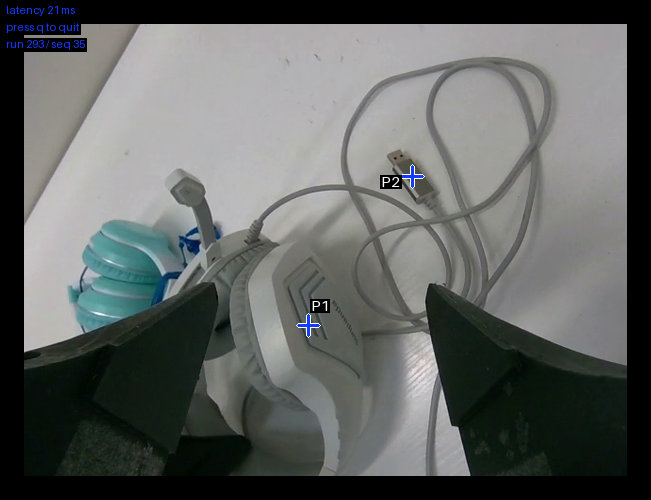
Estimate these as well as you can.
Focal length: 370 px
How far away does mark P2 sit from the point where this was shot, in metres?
0.281 m
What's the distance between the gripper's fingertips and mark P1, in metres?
0.076 m
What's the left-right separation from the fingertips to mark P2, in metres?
Right 0.065 m
